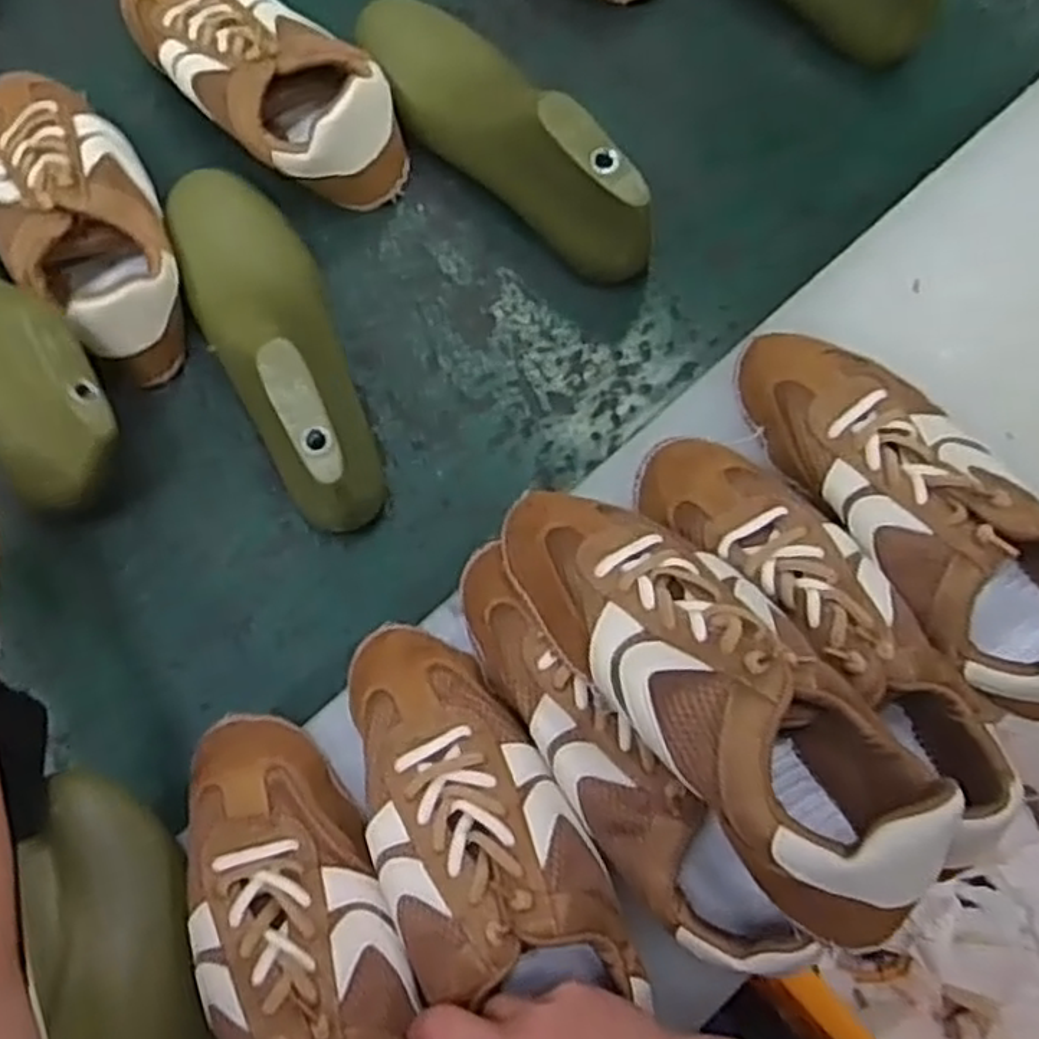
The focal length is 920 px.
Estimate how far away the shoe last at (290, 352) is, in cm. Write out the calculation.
Edge pixels: (194, 170), (372, 523)
Real size parallel to the image plane ≈ 23.8 cm
Size in the image = sqrt((372 - 194)^2 + (523 - 170)^2) = 395 px
Depth = focal length * real size / size in the image = 920 * 23.8 / 395 = 55.4 cm
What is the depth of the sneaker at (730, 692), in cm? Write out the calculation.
Edge pixels: (518, 500), (919, 901)
Real size parallel to the image plane ≈ 25.6 cm
Size in the image = sqrt((919 - 518)^2 + (901 - 500)^2) = 567 px
Depth = focal length * real size / size in the image = 920 * 25.6 / 567 = 41.5 cm
